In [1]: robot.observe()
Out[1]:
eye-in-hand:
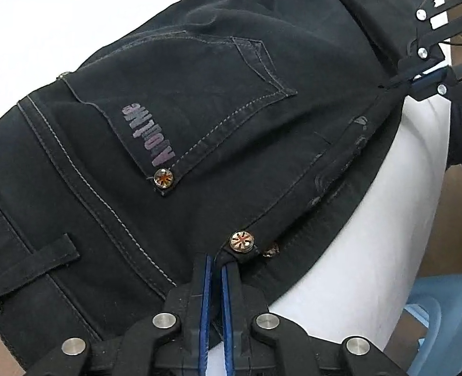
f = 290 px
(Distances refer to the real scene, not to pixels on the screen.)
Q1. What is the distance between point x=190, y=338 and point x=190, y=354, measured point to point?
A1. 0.5 centimeters

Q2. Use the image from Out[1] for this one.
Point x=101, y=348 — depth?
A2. 6.4 centimeters

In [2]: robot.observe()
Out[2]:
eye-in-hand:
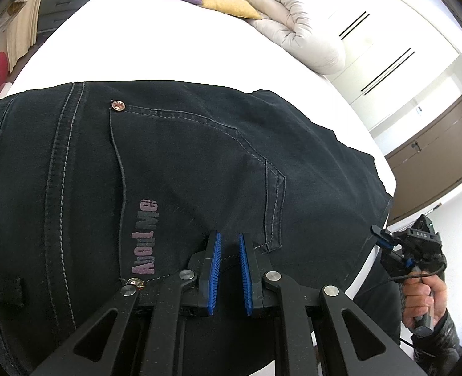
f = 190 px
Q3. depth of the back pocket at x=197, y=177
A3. 13.8 centimeters

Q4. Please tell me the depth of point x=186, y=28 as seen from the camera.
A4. 42.0 centimeters

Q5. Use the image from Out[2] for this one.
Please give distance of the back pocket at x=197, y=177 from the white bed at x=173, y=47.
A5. 35.5 centimeters

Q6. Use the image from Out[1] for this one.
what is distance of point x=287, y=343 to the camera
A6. 6.6 centimeters

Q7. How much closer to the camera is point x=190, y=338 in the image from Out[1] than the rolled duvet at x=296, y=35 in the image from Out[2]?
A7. 74.8 centimeters

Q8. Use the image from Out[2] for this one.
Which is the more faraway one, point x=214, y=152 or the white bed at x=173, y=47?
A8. the white bed at x=173, y=47

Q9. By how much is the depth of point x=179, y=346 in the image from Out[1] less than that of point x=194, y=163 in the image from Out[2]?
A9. 7.0 centimeters

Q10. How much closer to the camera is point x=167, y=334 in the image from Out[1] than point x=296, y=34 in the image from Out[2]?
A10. 74.8 centimeters

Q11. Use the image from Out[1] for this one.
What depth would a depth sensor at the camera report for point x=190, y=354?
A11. 6.7 centimeters

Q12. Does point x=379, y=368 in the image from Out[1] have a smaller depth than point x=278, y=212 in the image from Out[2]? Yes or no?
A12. yes

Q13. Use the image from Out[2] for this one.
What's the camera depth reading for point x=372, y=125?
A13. 191.2 centimeters

